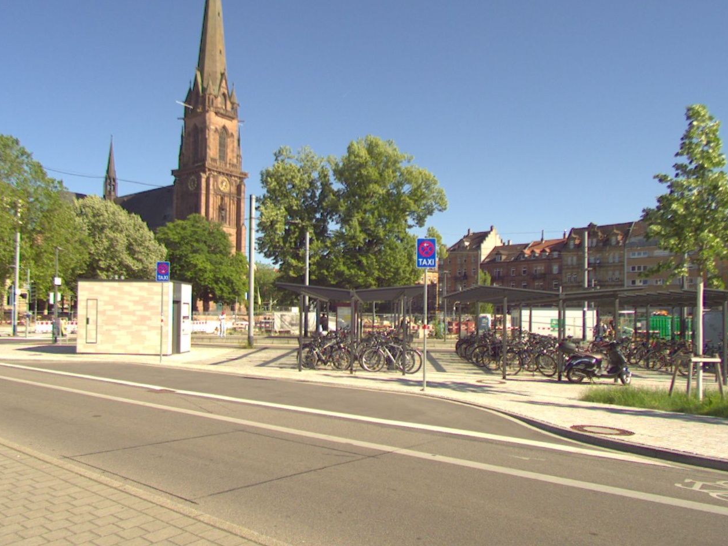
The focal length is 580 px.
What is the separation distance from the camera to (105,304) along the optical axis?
21506 mm

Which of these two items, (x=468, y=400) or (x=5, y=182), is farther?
(x=5, y=182)

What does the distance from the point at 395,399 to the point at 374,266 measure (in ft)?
152

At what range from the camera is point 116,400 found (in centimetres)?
1043

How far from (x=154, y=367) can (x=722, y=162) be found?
49.9ft

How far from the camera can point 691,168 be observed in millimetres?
12359

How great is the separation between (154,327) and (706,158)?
17.9m

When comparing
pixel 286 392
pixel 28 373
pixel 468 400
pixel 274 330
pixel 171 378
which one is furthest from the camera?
pixel 274 330

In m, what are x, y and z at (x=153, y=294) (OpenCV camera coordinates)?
(-8.08, 0.79, 21.52)

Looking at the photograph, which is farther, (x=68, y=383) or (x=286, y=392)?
(x=68, y=383)

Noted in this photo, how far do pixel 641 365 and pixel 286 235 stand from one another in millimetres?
51712

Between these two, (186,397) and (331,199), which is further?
(331,199)

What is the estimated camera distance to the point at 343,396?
11313mm

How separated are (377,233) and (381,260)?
270 centimetres

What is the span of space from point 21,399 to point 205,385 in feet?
13.3

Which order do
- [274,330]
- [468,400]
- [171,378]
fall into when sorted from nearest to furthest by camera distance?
[468,400], [171,378], [274,330]

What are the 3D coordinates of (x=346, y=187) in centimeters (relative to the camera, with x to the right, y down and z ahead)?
(-207, -913, 6394)

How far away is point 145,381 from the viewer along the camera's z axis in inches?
536

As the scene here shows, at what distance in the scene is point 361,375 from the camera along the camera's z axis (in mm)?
16493

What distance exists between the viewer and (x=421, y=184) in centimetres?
5921

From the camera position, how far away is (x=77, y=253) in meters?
63.0

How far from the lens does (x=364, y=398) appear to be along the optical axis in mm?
11187

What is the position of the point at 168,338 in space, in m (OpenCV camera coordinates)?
(-7.50, 2.43, 21.50)
